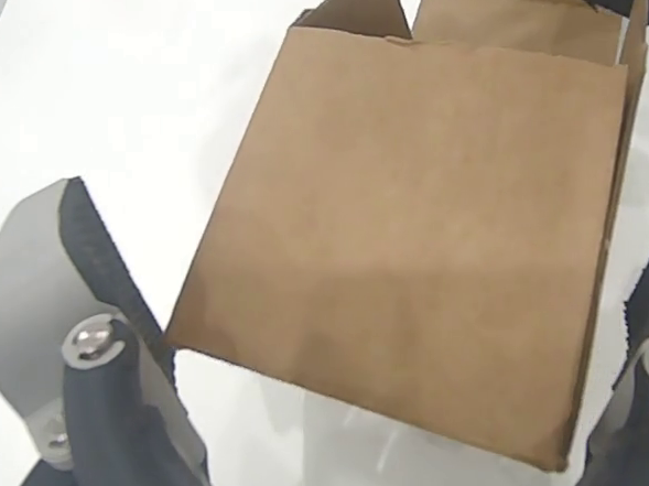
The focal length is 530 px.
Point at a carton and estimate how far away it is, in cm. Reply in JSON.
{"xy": [428, 202], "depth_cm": 10.3}
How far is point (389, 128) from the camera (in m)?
0.111
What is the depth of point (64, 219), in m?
0.091
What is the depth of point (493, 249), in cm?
9.8
